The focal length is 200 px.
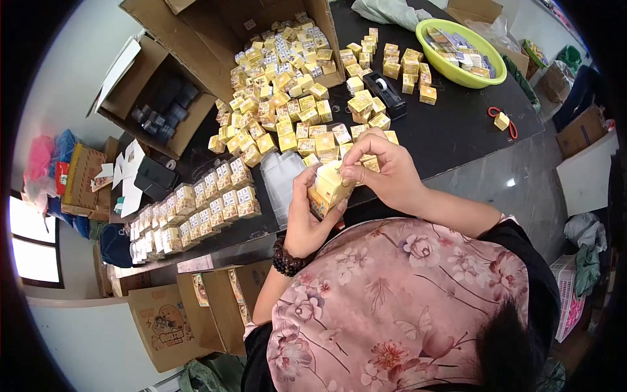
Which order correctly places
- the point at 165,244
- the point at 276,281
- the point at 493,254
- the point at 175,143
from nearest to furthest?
the point at 493,254, the point at 276,281, the point at 165,244, the point at 175,143

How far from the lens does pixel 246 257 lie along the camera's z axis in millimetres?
1299

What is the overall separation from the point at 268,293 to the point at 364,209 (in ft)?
1.108

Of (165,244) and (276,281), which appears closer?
(276,281)

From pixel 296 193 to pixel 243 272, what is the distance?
63.3 centimetres

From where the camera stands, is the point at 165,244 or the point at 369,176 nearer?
the point at 369,176

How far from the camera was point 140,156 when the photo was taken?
83.6 centimetres

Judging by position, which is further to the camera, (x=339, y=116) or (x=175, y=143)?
(x=175, y=143)

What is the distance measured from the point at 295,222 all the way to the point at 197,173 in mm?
568

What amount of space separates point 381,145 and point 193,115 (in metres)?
0.869

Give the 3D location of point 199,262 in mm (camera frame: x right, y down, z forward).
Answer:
(-927, 489, 1307)

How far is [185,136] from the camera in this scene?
698 millimetres

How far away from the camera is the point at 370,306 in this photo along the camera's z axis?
0.197 m

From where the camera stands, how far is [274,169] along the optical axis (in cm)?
53.6

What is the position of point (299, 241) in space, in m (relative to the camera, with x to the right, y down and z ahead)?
(-0.028, 0.060, 0.287)

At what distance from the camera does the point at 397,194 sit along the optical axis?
0.771 feet

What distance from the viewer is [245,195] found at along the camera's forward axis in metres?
0.527

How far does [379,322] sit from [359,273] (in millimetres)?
73

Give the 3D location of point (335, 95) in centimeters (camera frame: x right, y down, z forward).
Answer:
(5.6, -33.7, 58.3)

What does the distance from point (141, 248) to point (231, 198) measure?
48.5cm

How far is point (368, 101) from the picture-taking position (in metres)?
0.461

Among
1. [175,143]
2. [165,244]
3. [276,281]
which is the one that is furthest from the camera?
[175,143]

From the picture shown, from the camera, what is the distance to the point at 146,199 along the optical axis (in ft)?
2.223
